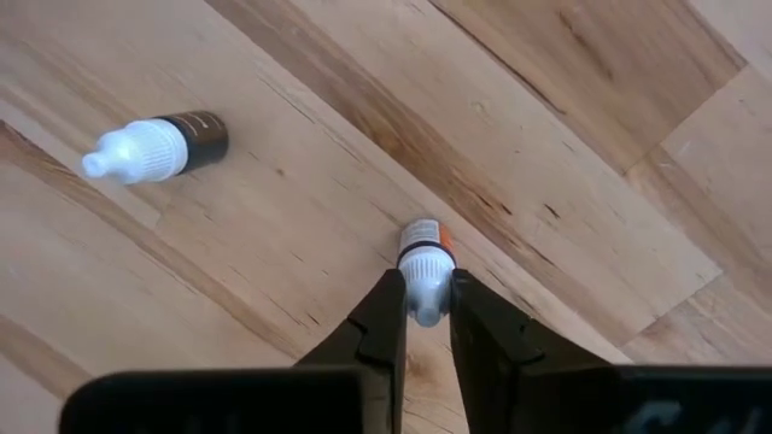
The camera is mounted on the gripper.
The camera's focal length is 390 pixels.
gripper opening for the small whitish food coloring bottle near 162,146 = 0.018 m
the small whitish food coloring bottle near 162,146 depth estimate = 0.110 m
